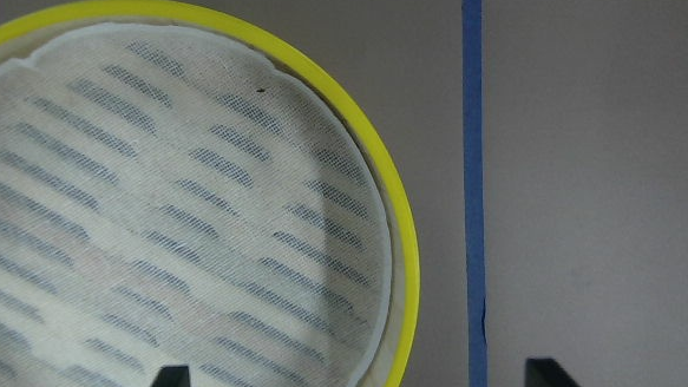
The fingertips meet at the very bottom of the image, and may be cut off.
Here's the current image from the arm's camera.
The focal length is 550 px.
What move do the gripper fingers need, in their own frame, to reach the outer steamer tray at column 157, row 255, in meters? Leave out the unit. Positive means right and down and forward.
[-0.083, -0.013, +0.089]

